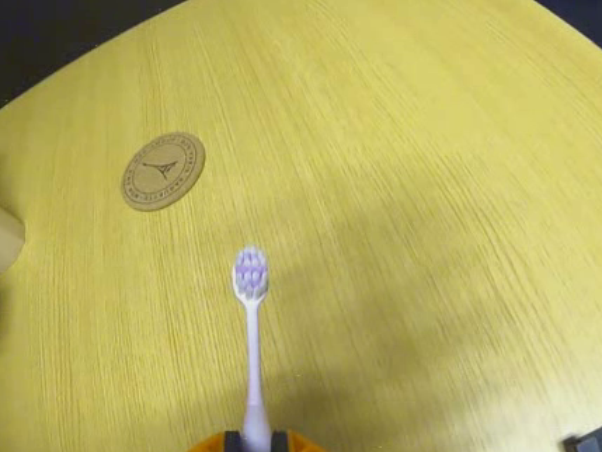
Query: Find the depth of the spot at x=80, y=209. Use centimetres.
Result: 43.4
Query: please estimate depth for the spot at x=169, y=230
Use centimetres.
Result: 38.1
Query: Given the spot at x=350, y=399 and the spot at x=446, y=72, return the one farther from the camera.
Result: spot at x=446, y=72
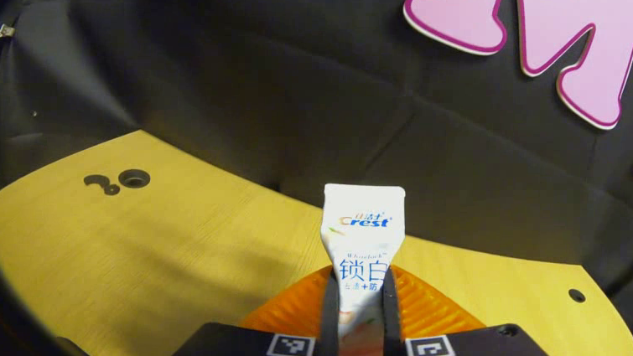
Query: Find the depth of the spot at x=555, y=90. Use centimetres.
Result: 20.6
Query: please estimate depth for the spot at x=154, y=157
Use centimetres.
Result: 42.0
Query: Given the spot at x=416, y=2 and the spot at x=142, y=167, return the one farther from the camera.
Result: spot at x=142, y=167
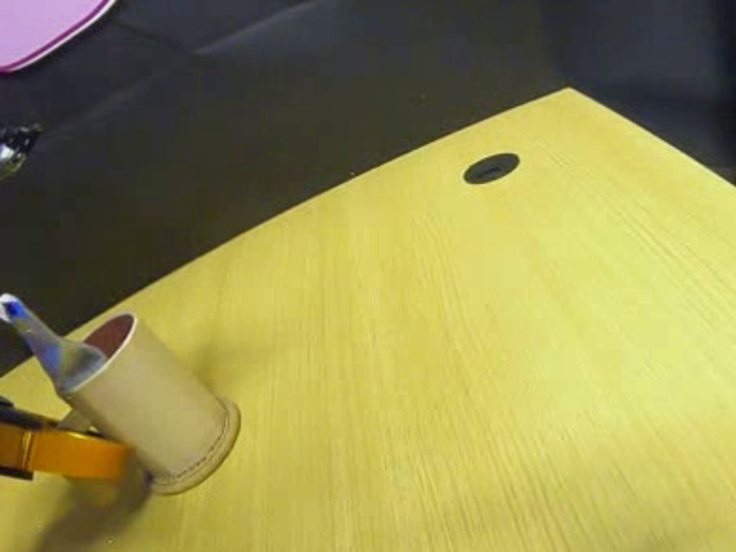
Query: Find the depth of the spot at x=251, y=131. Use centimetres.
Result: 61.4
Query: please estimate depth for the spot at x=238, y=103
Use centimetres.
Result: 59.0
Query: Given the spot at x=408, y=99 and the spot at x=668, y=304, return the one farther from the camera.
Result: spot at x=408, y=99
